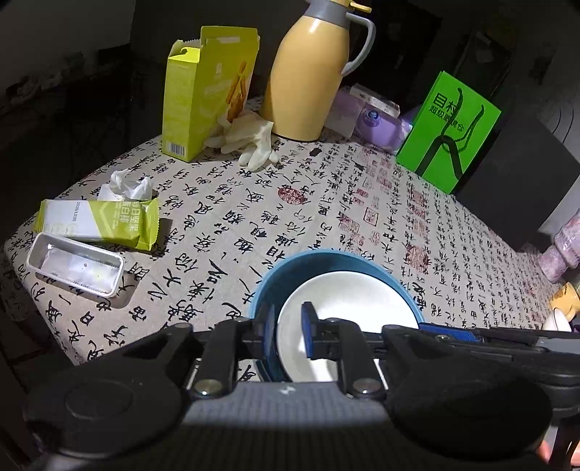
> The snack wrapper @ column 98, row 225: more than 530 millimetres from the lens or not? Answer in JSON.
{"estimate": false}
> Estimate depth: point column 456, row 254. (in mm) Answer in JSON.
{"estimate_mm": 440}
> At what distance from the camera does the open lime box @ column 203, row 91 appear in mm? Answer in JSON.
{"estimate_mm": 315}
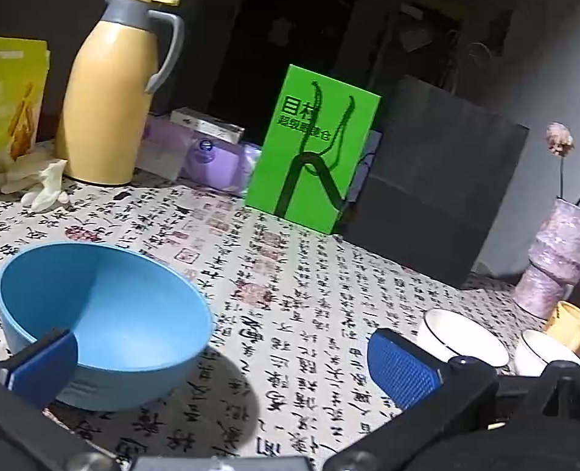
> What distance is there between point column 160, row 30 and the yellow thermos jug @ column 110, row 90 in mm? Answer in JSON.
{"estimate_mm": 128}
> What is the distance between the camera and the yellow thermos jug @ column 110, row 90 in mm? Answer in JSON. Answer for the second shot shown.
{"estimate_mm": 616}
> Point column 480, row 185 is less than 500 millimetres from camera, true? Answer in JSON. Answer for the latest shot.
{"estimate": false}
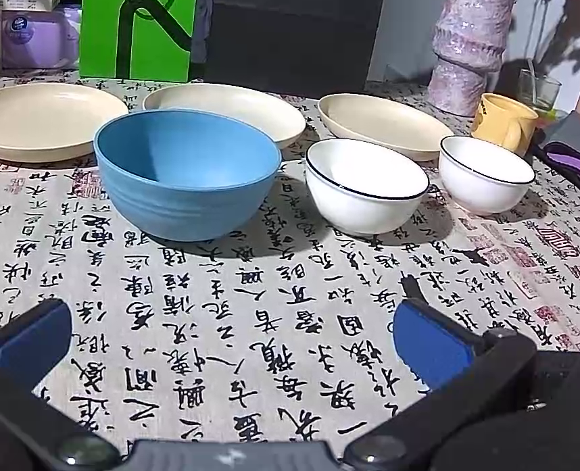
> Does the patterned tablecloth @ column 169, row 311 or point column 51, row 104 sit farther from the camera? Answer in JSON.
{"estimate": "point column 51, row 104"}
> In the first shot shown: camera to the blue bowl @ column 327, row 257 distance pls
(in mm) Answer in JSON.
{"estimate_mm": 229}
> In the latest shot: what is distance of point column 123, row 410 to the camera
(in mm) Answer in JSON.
{"estimate_mm": 262}
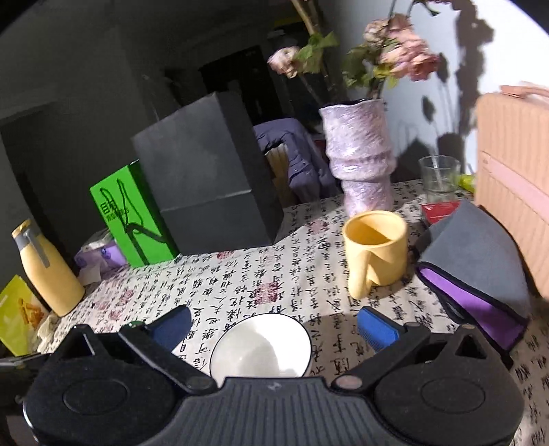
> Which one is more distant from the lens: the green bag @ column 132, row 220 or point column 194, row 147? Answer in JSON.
{"estimate": "green bag @ column 132, row 220"}
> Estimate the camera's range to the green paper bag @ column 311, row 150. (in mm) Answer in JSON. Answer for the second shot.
{"estimate_mm": 820}
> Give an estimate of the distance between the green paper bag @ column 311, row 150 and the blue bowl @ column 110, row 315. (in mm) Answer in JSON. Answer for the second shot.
{"estimate_mm": 550}
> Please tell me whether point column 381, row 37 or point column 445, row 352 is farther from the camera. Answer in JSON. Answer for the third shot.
{"estimate": "point column 381, row 37"}
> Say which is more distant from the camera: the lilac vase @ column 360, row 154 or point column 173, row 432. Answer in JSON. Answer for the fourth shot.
{"estimate": "lilac vase @ column 360, row 154"}
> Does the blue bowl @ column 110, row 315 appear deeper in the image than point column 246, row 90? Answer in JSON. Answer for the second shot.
{"estimate": false}
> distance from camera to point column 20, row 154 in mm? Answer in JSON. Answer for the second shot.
{"estimate_mm": 584}
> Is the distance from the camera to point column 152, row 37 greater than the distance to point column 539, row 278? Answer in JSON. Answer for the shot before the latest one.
{"estimate": true}
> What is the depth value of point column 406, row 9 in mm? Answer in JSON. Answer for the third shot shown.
{"estimate_mm": 1736}
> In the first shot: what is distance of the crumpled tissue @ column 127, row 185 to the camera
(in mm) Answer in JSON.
{"estimate_mm": 276}
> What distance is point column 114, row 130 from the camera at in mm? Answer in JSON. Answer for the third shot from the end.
{"estimate_mm": 645}
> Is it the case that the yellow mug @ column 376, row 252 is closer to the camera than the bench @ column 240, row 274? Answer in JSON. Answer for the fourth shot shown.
{"estimate": true}
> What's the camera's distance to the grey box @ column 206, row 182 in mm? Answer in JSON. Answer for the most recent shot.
{"estimate_mm": 495}
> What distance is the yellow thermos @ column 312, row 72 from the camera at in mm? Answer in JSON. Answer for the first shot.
{"estimate_mm": 424}
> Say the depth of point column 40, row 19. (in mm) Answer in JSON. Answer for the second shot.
{"estimate_mm": 2529}
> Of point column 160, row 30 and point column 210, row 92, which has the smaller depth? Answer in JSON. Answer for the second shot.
{"estimate": "point column 160, row 30"}
